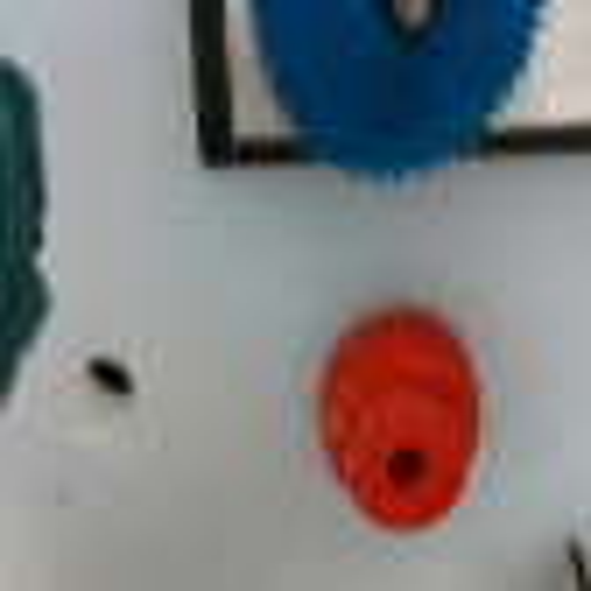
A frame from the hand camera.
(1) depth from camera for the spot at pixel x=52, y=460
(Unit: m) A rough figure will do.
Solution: 0.37
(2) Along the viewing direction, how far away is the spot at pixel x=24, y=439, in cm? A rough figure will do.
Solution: 37
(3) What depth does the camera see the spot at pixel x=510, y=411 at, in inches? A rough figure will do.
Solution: 14
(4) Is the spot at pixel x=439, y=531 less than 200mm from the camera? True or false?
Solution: false
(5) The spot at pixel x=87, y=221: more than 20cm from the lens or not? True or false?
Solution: true
